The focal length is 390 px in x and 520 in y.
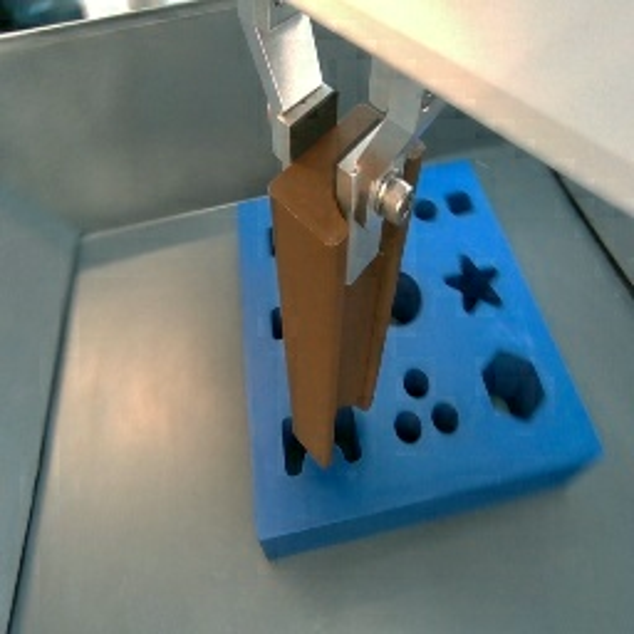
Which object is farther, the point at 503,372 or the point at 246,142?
the point at 246,142

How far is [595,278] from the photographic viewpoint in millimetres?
373

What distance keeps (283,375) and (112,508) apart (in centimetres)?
15.5

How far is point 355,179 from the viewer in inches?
4.25

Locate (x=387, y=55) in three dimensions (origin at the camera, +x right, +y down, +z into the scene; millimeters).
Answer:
(17, -42, 82)

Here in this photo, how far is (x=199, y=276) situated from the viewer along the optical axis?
1.297ft

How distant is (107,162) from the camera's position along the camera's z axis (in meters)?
0.391

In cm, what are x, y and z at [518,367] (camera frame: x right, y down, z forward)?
(15.8, 2.9, 29.0)

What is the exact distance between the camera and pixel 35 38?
12.96 inches

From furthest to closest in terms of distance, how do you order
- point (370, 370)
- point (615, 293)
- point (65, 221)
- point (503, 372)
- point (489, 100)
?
point (65, 221) → point (615, 293) → point (503, 372) → point (370, 370) → point (489, 100)

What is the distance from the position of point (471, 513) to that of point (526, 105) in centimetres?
26.9

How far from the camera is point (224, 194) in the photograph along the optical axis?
1.430 ft

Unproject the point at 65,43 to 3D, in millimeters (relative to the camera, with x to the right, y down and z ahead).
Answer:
(-212, -178, 332)

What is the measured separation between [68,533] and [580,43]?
0.357 meters

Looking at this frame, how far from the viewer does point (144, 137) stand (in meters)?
0.386

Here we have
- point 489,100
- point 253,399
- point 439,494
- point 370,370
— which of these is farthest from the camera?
point 253,399

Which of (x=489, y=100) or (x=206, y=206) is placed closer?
(x=489, y=100)

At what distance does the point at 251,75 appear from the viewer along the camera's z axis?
0.375 m

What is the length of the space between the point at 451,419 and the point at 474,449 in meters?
0.023

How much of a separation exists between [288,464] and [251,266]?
0.132m

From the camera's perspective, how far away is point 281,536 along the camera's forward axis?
0.784 feet

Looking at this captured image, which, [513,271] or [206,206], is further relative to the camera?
[206,206]

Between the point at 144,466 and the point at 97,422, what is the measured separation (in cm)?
5.7
